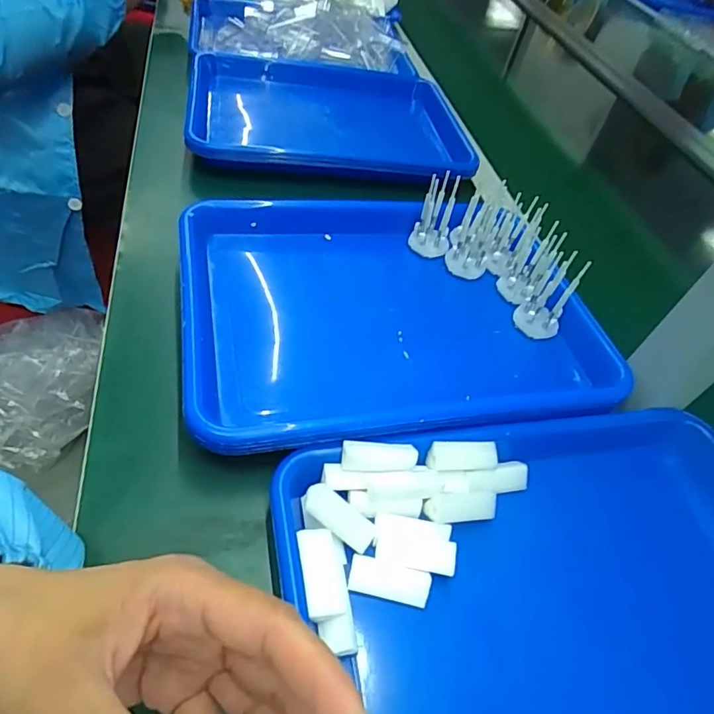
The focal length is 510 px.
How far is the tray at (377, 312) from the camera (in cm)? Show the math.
Edge pixels: (180, 381), (631, 373)
Actual size ~ 36.7 cm
Apparent size = sqrt((631 - 180)**2 + (381 - 373)**2) = 451 px
Distance from the camera = focal length * actual size / apparent size = 510 * 36.7 / 451 = 41.5 cm
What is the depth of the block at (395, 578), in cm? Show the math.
Edge pixels: (349, 571), (429, 591)
Actual size ~ 4.8 cm
Apparent size = sqrt((429 - 349)**2 + (591 - 571)**2) = 82 px
Distance from the camera = focal length * actual size / apparent size = 510 * 4.8 / 82 = 29.9 cm
